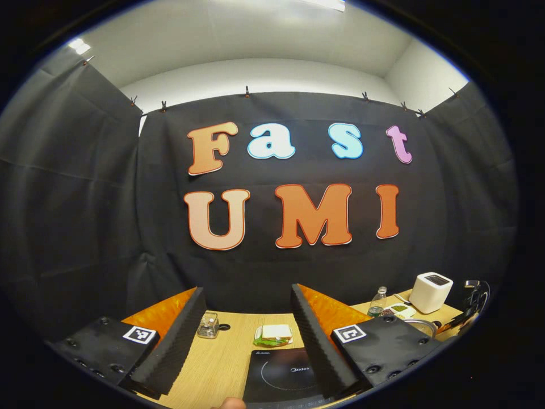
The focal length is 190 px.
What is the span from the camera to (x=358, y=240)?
753 millimetres

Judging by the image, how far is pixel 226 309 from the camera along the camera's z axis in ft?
2.391

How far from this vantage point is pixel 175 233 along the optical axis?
2.548 feet

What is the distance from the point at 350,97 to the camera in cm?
88.5

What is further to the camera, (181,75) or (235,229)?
(181,75)

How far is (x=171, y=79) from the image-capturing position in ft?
4.648

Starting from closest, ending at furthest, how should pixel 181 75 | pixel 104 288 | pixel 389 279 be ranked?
pixel 104 288 → pixel 389 279 → pixel 181 75

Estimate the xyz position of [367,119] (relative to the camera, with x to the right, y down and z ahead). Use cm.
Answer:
(57.8, -55.0, 84.7)

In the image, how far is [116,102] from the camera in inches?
20.75

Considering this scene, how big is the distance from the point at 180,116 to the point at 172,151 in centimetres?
28.9

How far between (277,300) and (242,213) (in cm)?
48.0

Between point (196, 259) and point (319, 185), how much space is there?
0.680 meters

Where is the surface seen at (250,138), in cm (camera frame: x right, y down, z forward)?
(-9.8, -36.4, 83.0)

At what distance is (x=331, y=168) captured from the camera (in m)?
0.796

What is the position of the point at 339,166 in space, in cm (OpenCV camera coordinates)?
(32.0, -19.8, 79.7)

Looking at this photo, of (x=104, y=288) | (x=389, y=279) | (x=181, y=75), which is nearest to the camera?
(x=104, y=288)

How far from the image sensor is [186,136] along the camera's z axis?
849 mm

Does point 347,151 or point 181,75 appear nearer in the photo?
point 347,151

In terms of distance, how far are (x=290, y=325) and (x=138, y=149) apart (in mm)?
1260

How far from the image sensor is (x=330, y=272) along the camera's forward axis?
0.738 metres

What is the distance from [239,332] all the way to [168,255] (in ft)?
1.772

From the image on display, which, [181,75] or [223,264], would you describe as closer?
[223,264]

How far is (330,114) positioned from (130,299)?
143.7 cm
